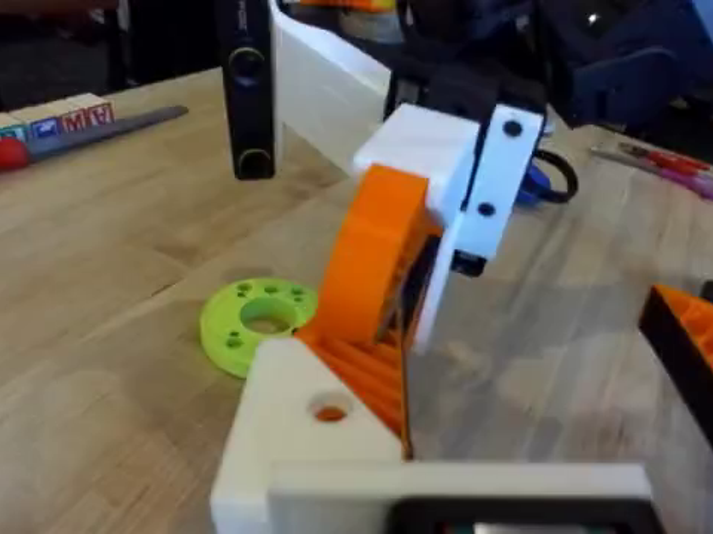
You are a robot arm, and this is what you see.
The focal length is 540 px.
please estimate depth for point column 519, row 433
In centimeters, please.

35.0 centimeters

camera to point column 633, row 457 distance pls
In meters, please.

0.346 meters

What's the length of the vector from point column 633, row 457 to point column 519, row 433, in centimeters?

7.8 centimeters

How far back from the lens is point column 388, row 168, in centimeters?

16.3 centimeters

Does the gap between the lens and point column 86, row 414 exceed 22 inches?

No

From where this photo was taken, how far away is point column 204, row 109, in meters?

0.691 meters

